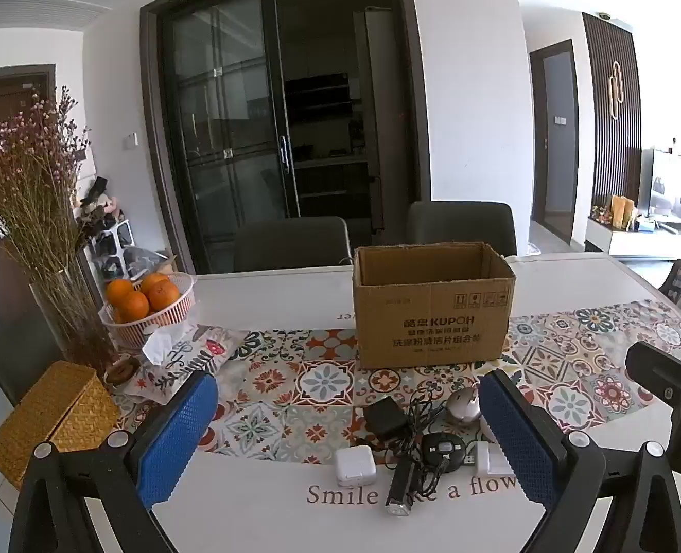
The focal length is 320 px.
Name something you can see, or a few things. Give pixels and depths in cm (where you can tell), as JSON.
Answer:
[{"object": "white charger cube", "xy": [355, 464], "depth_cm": 30.6}, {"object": "woven yellow box", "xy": [56, 417]}, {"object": "fabric tissue pouch", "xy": [182, 355], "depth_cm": 45.7}, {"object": "black flashlight", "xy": [401, 489], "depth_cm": 26.8}, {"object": "open cardboard box", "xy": [432, 304], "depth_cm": 41.2}, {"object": "silver mouse", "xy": [463, 404], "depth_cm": 36.1}]

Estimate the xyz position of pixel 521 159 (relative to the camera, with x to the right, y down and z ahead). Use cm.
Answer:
(96.5, -63.4, 141.7)

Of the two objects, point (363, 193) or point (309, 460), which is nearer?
point (309, 460)

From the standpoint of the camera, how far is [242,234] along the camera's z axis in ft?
3.115

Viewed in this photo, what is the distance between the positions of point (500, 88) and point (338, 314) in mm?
1464

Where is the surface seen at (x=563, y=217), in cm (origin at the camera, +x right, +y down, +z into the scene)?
(280.2, -76.5, 322.5)

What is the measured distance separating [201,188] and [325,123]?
2.044m

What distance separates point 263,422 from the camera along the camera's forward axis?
1.336ft

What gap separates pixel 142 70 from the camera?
1307 mm

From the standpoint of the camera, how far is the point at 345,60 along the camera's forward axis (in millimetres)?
2874

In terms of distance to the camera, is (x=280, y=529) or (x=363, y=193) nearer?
(x=280, y=529)

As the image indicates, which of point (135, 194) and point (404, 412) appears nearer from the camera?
point (404, 412)

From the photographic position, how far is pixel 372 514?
10.57 inches

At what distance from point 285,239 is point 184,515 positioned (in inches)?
30.29

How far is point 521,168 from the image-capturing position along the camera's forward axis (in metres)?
1.439

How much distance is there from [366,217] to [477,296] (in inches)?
129.04

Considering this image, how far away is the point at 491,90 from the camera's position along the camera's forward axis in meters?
1.273

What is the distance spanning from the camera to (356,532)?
251mm
